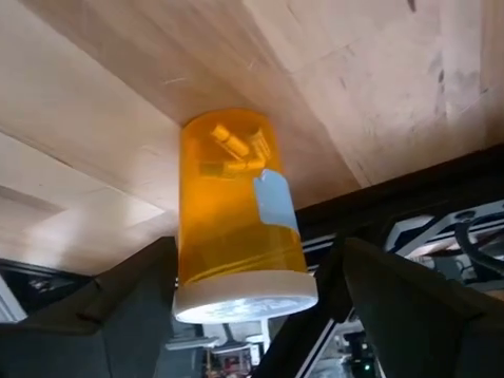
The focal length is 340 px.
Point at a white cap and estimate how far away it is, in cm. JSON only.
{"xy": [258, 295], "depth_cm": 9.0}
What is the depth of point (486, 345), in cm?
5.4
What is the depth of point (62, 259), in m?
0.23
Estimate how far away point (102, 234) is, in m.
0.20
